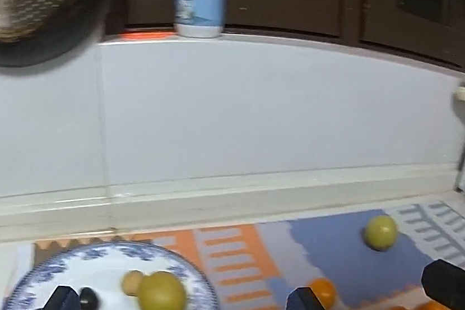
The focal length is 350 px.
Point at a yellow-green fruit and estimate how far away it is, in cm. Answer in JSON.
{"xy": [160, 292], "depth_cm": 30.9}
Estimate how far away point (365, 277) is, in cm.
37.6
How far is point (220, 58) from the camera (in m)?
0.39
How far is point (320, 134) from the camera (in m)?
0.47
